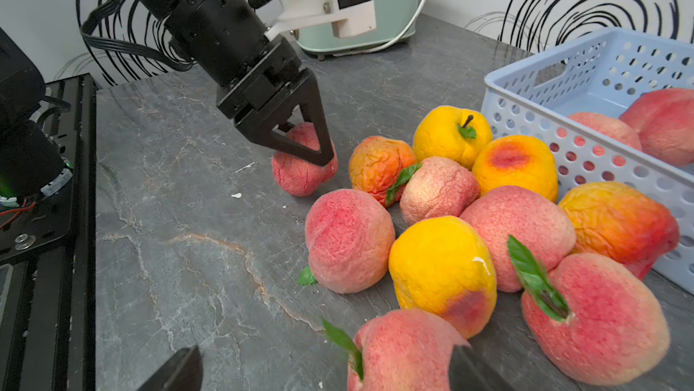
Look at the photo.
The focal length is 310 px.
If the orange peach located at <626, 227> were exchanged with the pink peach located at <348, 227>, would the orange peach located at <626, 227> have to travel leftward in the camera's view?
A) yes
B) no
A
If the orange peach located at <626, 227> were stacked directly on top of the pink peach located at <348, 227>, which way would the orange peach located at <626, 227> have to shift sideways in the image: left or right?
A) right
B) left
B
